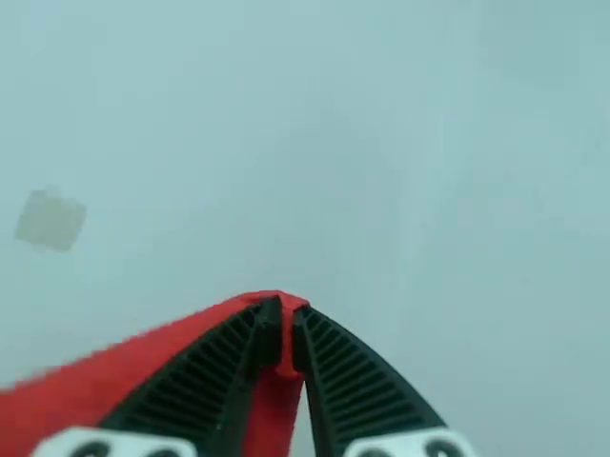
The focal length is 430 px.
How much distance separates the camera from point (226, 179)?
561 mm

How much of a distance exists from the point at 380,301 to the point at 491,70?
386 mm

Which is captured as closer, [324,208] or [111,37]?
[111,37]

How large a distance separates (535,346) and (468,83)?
0.392 meters

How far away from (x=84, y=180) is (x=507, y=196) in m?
0.555

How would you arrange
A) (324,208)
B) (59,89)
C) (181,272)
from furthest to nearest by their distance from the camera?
(324,208)
(181,272)
(59,89)

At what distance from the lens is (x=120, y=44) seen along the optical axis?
19.36 inches

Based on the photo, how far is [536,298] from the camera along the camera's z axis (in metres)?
0.588

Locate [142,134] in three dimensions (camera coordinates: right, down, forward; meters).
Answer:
(-0.207, -0.112, 0.512)

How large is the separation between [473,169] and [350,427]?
0.623m

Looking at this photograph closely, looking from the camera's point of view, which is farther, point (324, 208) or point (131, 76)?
point (324, 208)

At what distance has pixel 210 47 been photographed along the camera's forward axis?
1.752ft

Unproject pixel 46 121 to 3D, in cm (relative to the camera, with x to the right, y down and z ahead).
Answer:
(-29.1, -11.6, 46.4)

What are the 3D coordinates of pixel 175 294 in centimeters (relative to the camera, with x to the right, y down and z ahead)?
(-17.9, 8.4, 54.8)

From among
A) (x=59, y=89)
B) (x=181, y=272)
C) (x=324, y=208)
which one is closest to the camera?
(x=59, y=89)

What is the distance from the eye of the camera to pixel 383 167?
0.656 meters

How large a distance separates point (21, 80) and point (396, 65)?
0.470 meters

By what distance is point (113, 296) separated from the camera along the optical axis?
51.5 centimetres

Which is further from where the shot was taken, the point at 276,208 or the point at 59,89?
the point at 276,208

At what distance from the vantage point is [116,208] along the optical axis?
506 millimetres

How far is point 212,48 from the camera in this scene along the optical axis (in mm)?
535

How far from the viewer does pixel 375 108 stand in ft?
2.087

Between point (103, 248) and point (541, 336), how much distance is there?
1.864 ft
